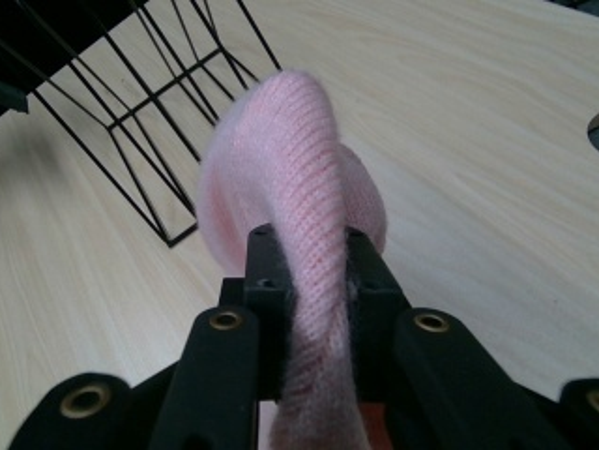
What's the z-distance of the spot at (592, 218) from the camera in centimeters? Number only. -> 27.6
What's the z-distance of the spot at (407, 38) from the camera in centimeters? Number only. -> 39.1
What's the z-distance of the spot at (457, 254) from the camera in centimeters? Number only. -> 28.4
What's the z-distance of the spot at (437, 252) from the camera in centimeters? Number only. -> 28.8
